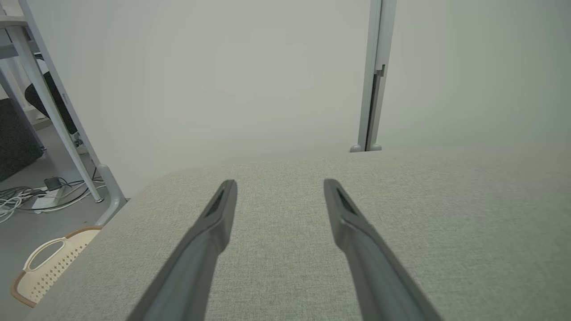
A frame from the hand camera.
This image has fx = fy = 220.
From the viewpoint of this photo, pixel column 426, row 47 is 64.3 cm away.
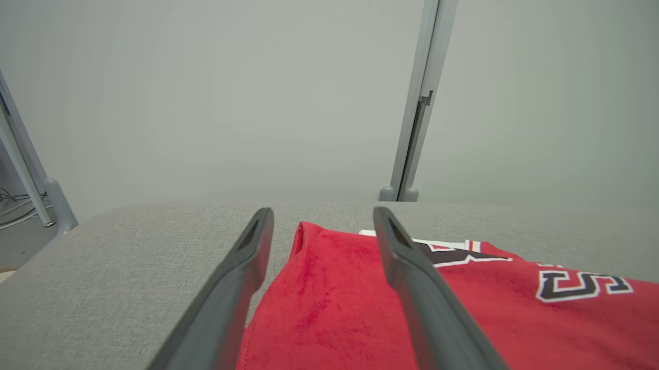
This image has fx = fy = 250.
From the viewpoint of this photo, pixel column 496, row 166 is 71.4 cm away.
